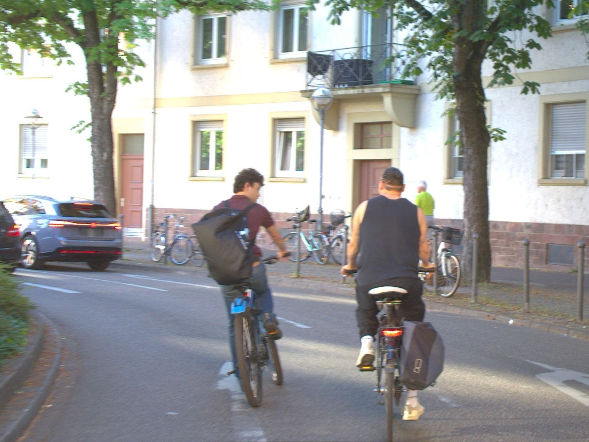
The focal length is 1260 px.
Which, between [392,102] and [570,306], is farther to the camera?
[392,102]

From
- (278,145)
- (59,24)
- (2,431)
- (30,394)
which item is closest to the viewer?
(2,431)

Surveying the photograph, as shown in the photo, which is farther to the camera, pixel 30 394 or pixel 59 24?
pixel 59 24

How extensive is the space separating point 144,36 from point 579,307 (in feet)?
57.1

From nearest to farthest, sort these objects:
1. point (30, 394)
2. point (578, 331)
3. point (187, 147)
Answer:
point (30, 394), point (578, 331), point (187, 147)

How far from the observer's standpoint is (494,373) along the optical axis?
11.5 m

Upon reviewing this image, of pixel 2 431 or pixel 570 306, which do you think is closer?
pixel 2 431

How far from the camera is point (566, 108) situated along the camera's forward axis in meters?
25.4

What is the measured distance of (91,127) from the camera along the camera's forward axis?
106 ft

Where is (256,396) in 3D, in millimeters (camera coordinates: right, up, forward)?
(-291, -1322, 9561)

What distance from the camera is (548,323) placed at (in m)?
16.1

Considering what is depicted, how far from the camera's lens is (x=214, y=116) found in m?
34.4

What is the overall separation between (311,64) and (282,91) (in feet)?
3.89

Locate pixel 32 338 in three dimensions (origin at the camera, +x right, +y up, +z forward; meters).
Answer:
(-2.28, -1.02, 10.96)

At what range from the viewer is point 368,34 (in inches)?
1198

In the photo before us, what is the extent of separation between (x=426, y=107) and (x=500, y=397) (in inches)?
757

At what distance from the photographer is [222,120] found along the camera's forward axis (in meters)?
34.4

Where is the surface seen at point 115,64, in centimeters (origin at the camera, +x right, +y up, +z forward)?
(-526, 456, 3703)

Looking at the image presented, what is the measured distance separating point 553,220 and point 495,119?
4263 millimetres

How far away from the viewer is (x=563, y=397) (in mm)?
10005

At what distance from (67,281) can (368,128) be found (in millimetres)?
10902

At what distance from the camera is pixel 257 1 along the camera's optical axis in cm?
2980

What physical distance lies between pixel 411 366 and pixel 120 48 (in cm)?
2459
